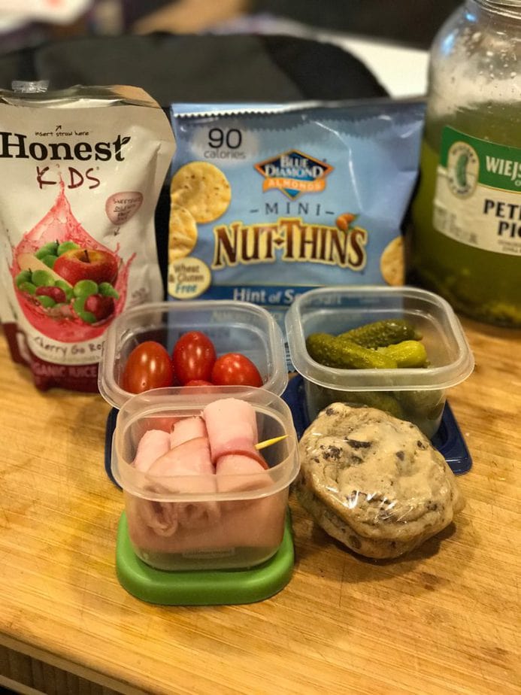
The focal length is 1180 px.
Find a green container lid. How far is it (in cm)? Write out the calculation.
Location: (203, 580)
Endpoints: (117, 577), (290, 577)
Apparent size = 290 - 117 = 173 px
Real size ~ 7.0 cm
Distance from the camera = focal length * real size / apparent size = 1180 * 7.0 / 173 = 47.7 cm
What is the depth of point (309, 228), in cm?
59.7
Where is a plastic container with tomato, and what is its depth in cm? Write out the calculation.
Location: (176, 324)
Endpoints: (102, 353), (283, 338)
Apparent size = sqrt((283 - 102)**2 + (353 - 338)**2) = 182 px
Real size ~ 8.9 cm
Distance from the camera = focal length * real size / apparent size = 1180 * 8.9 / 182 = 57.7 cm
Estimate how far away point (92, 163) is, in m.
0.550
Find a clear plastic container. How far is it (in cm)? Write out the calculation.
Location: (204, 499)
Endpoints: (144, 393), (255, 565)
Apparent size = sqrt((255 - 144)**2 + (565 - 393)**2) = 205 px
Real size ~ 8.2 cm
Distance from the camera = focal length * real size / apparent size = 1180 * 8.2 / 205 = 47.2 cm
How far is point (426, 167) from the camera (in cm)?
63.7
